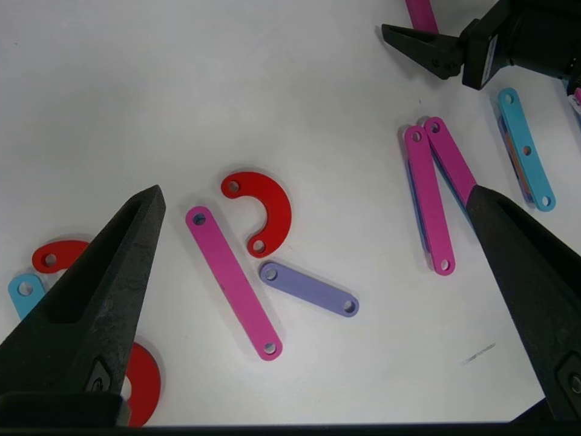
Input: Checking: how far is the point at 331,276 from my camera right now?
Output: Approx. 32.3 cm
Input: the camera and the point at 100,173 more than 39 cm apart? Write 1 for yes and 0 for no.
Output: 0
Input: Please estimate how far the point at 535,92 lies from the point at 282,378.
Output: Approx. 35.1 cm
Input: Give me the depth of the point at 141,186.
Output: Approx. 28.9 cm
